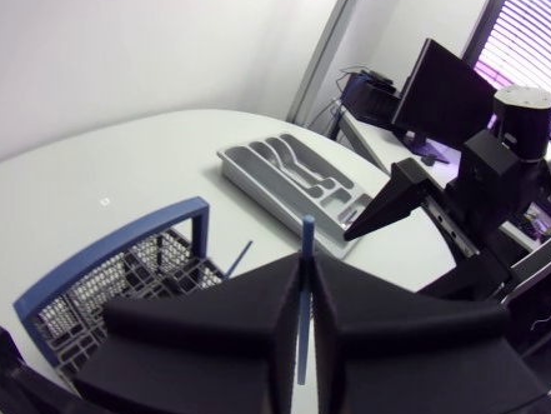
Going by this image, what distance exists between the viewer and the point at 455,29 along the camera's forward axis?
150.3 cm

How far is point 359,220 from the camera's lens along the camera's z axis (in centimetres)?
23.0

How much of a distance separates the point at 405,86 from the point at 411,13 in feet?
3.813

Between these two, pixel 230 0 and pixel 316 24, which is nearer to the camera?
pixel 230 0

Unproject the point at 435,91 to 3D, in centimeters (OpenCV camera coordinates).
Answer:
(74.2, -53.4, 109.4)

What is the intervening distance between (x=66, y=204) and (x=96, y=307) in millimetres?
309

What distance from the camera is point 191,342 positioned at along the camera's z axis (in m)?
0.041

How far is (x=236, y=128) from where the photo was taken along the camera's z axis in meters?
0.863

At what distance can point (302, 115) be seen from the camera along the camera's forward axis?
104.8cm

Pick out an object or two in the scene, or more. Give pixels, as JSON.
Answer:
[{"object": "tray", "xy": [291, 180]}, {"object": "blue utensil", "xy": [307, 237]}]

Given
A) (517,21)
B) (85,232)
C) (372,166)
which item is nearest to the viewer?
(85,232)

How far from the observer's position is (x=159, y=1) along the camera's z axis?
21.07 inches

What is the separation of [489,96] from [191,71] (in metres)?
1.488

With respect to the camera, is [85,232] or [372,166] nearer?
[85,232]

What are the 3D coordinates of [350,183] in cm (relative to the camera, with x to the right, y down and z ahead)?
(20.3, -6.4, 74.9)

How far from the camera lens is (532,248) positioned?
38.28 inches

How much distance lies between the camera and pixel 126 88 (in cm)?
65.1

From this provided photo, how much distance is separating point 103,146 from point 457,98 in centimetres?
149.1
